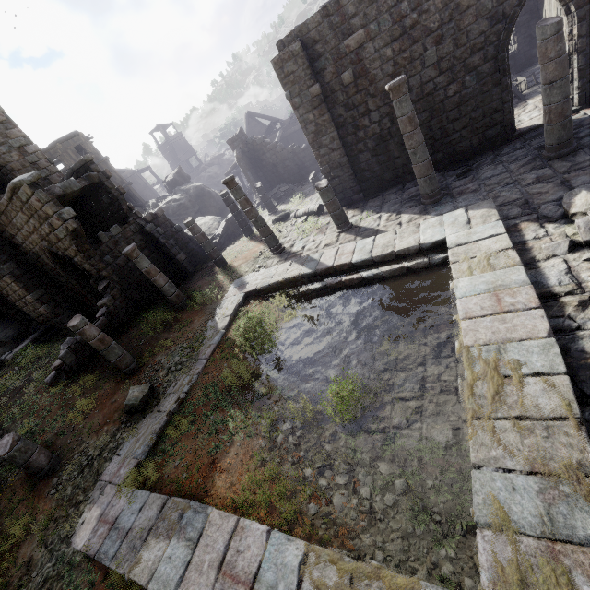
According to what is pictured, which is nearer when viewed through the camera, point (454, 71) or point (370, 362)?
point (370, 362)

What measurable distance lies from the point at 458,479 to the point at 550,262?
4.63 meters

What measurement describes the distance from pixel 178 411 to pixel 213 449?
7.18 feet

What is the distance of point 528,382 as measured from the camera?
13.8 ft

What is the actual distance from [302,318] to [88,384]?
8.19m

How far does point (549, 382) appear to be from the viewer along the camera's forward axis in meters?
4.05

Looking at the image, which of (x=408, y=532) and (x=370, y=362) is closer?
(x=408, y=532)

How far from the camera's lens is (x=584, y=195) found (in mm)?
6188

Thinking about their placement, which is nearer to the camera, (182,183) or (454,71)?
(454,71)

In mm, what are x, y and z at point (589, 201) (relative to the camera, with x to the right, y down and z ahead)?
(6034, -1917, 6043)

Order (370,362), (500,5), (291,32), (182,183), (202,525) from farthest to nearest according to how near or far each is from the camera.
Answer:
(182,183) → (291,32) → (500,5) → (370,362) → (202,525)

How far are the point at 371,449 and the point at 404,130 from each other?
9.05 meters

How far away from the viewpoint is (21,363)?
14.1 metres

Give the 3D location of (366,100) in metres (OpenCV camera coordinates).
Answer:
(2.78, -7.54, 11.47)

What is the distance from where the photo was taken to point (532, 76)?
14562 millimetres

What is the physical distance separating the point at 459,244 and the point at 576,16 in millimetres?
8138

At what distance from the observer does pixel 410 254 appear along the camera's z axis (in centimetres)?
859

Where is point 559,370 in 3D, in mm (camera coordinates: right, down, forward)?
(3676, 1046, 4105)

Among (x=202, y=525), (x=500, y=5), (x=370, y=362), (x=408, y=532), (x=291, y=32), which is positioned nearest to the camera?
(x=408, y=532)

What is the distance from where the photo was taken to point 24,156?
1554 centimetres

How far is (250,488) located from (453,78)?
13.8m

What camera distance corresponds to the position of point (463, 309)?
5.71 meters

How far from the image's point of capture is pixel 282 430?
6.41 metres
